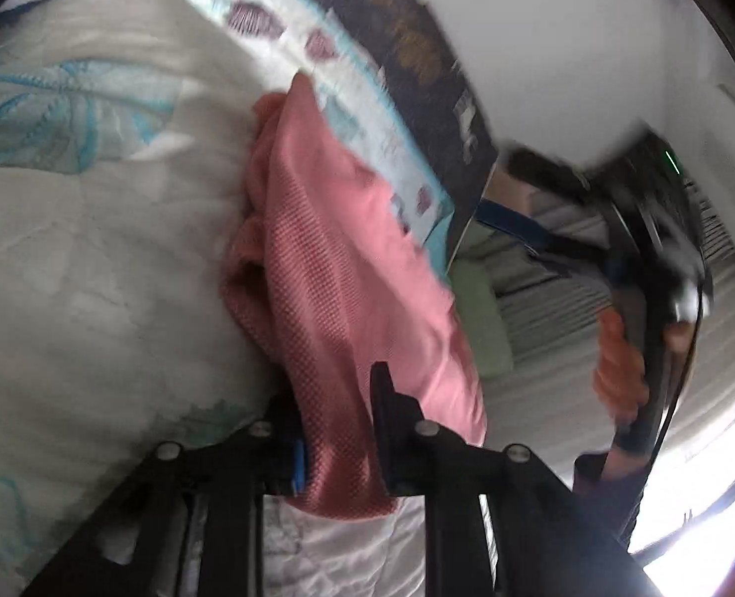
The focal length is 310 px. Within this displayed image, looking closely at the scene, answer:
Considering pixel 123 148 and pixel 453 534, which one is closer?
pixel 453 534

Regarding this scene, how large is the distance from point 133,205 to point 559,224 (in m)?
1.803

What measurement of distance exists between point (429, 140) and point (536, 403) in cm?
117.6

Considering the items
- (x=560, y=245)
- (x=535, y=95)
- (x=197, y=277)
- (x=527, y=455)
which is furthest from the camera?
(x=535, y=95)

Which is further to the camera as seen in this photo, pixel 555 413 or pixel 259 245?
pixel 555 413

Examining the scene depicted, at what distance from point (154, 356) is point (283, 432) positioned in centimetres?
4.3

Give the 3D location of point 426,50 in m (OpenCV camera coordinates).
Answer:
(0.205, -0.786, 0.726)

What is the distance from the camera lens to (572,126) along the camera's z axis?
112.5 cm

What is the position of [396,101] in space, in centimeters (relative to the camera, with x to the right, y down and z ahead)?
(8.8, -53.0, 70.3)

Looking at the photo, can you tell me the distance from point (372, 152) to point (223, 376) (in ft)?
2.082

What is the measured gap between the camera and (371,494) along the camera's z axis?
8.8cm

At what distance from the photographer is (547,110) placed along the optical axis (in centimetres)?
105.9

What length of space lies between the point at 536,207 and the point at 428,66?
3.611 ft

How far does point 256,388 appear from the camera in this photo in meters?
0.095

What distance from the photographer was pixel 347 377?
0.104 metres

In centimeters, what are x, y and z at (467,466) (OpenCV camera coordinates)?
(2.6, 4.2, 6.6)

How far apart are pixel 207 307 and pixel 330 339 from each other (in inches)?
1.70

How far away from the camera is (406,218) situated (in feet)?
2.689

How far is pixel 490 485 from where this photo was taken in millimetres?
63

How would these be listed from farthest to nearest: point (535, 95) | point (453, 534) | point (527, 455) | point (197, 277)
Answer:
1. point (535, 95)
2. point (197, 277)
3. point (527, 455)
4. point (453, 534)

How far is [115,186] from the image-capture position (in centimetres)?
6.7

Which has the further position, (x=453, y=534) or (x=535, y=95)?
(x=535, y=95)

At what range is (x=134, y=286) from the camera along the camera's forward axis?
0.225ft
